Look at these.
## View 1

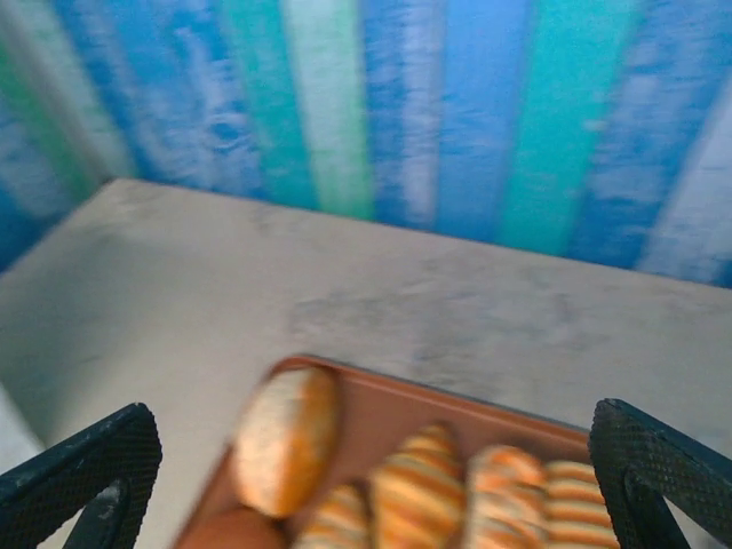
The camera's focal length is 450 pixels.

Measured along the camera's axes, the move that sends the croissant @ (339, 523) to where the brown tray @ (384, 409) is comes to 0.042 m to the right, 0.065 m up and 0.103 m forward.
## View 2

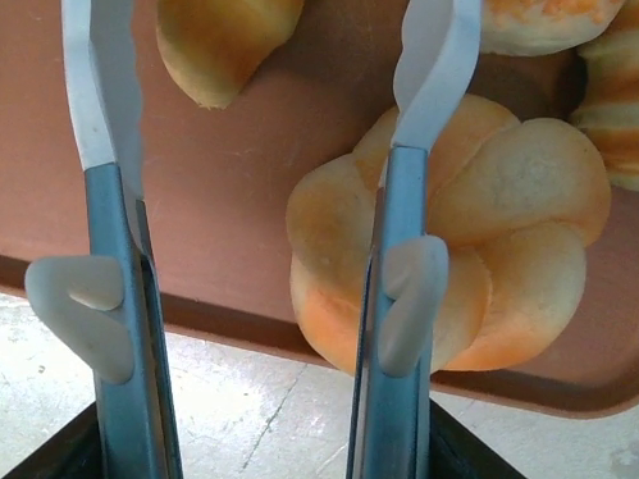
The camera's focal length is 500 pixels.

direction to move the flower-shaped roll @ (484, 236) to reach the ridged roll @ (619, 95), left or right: right
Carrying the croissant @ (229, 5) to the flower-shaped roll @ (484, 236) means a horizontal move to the right in the frame.
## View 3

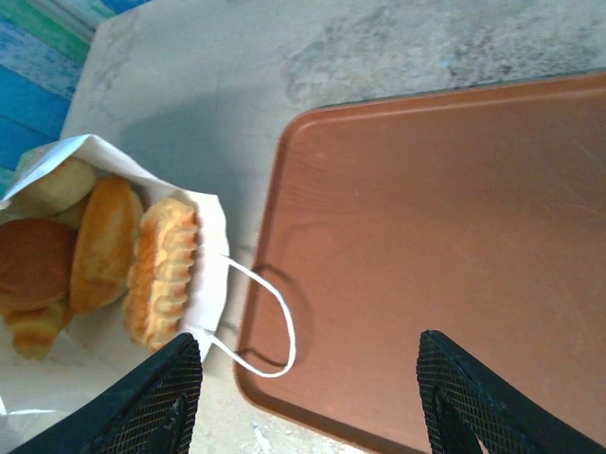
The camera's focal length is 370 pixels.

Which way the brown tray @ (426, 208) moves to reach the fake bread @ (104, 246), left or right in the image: left.
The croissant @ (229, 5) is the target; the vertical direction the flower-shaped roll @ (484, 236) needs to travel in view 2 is up.
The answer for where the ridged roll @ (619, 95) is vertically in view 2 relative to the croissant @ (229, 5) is down.
